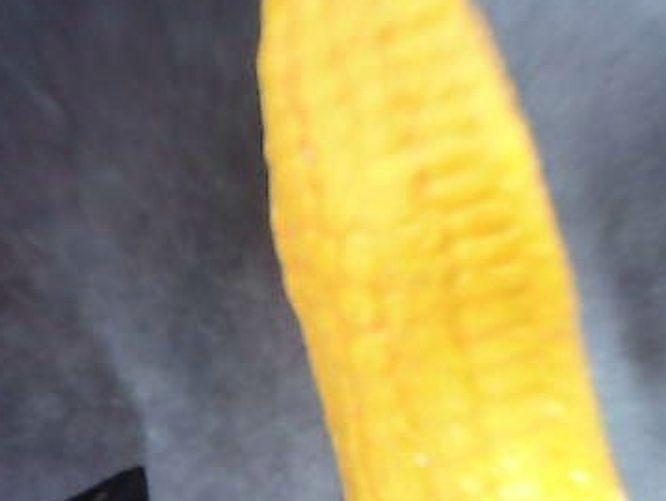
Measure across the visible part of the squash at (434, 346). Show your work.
Real size ≈ 3.8 cm
Edge pixels: (316, 378), (576, 309)
Size in the image = √((576 − 316)² + (378 − 309)²) = 269 px
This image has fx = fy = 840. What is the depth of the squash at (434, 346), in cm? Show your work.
Distance from the camera = focal length × real size / size in the image = 840 × 3.8 / 269 = 11.9 cm
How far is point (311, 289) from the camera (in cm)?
11.6
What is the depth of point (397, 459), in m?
0.112
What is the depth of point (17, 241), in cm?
13.4
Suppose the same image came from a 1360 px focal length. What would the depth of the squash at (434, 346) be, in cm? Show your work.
Distance from the camera = focal length × real size / size in the image = 1360 × 3.8 / 269 = 19.2 cm
